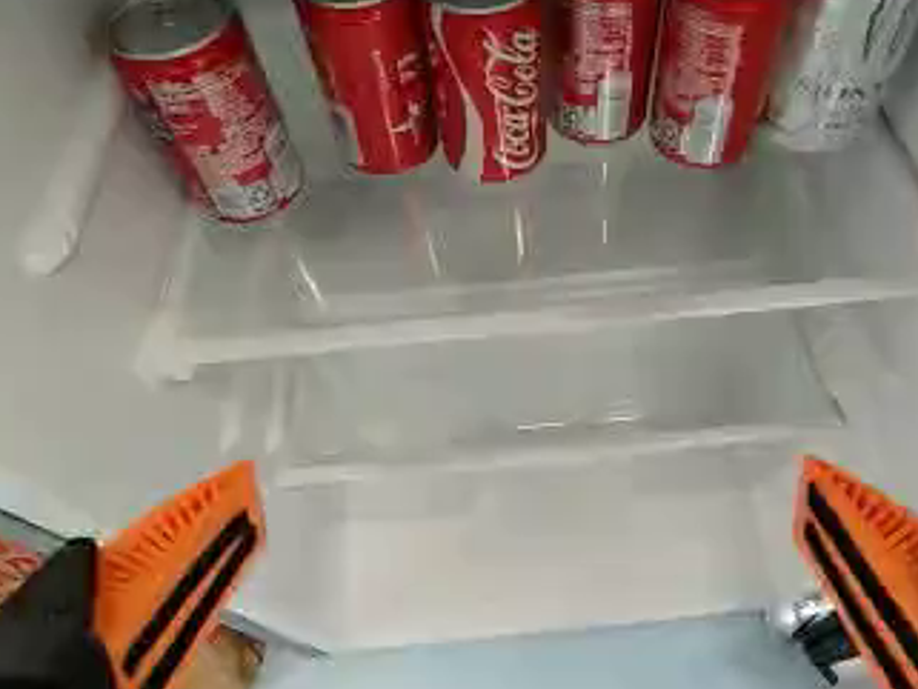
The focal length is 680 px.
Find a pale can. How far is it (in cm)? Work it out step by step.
Position in the image: (181, 44)
Endpoints: (153, 124), (264, 77)
Apparent size = √((264 - 153)² + (124 - 77)²) = 121 px
Real size ≈ 5.2 cm
Distance = focal length × real size / apparent size = 680 × 5.2 / 121 = 29.2 cm
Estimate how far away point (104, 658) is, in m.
0.117
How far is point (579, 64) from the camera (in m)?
0.341
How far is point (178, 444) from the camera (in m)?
0.345
